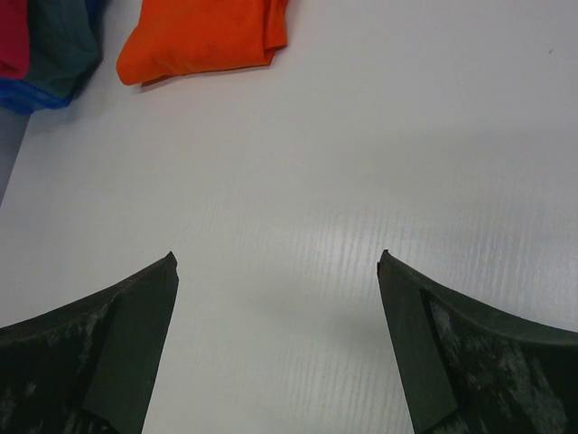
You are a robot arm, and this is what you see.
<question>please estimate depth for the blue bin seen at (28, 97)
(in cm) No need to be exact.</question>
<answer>~54 cm</answer>
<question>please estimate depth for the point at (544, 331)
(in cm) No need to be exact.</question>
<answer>~7 cm</answer>
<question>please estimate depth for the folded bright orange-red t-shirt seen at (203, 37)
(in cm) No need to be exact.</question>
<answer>~33 cm</answer>
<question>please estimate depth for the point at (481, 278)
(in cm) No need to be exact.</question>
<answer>~19 cm</answer>
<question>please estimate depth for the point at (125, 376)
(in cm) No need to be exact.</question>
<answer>~10 cm</answer>
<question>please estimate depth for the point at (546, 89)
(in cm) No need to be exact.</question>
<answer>~20 cm</answer>
